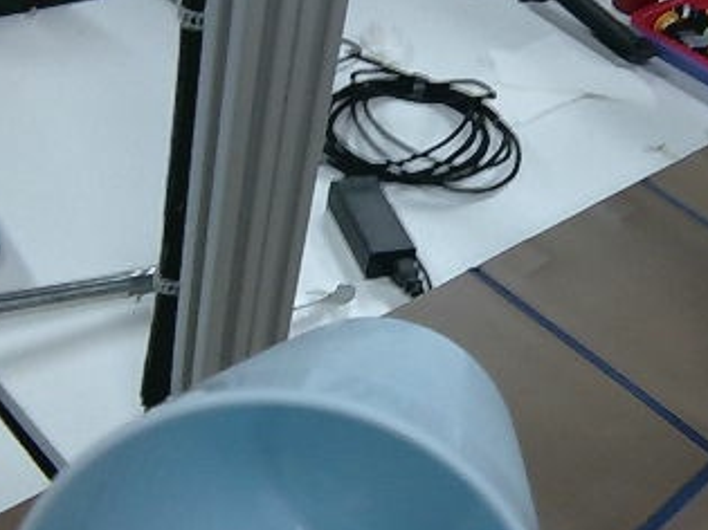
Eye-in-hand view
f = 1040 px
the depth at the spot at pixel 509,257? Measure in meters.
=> That's 0.832 meters.
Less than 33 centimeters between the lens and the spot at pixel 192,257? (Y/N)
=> N
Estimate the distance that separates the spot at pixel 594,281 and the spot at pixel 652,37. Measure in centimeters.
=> Just about 61.5 centimeters.
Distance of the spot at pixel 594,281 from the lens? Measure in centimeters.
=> The camera is 82.4 centimeters from the spot at pixel 594,281.
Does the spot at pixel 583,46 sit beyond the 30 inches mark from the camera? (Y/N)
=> Y
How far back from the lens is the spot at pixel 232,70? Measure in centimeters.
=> Looks like 47.1 centimeters.
